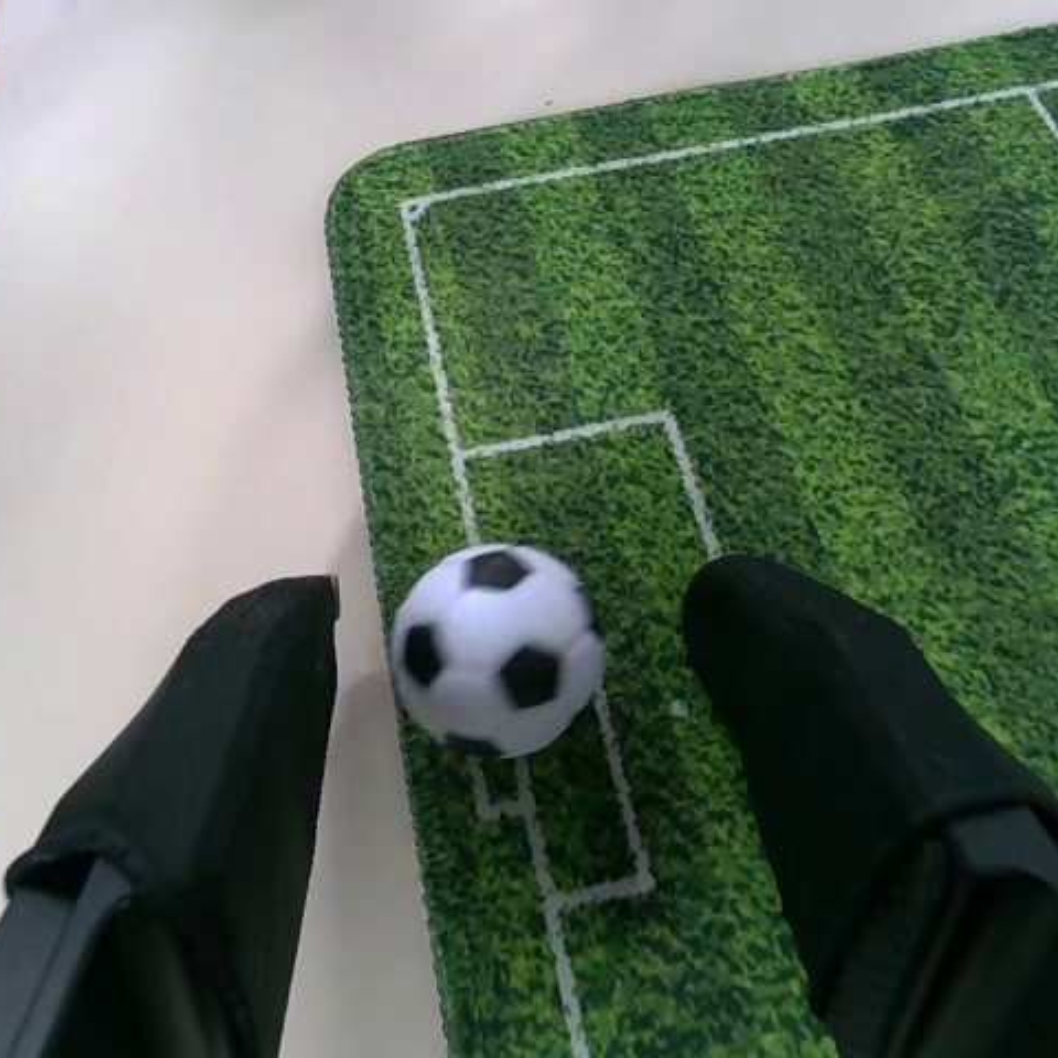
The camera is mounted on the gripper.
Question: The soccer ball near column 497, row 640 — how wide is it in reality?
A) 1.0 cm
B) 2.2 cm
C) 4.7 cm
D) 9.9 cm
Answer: B

